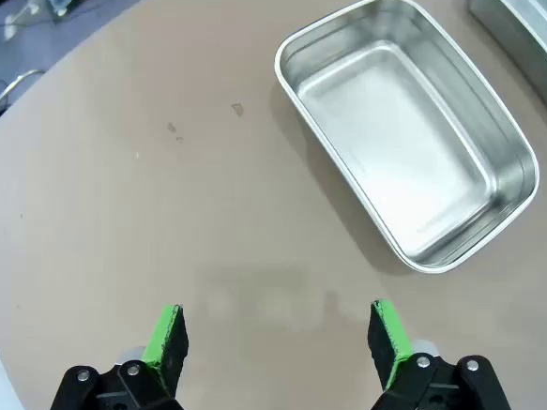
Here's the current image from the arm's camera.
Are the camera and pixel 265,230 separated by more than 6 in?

Yes

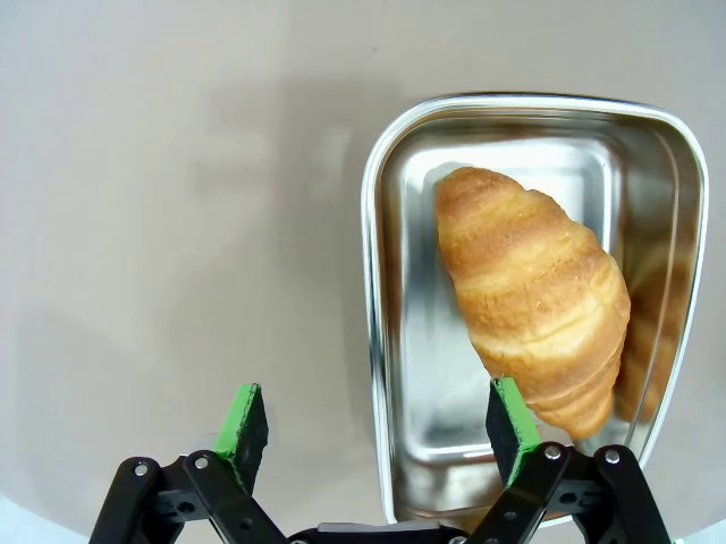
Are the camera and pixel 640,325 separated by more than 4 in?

Yes

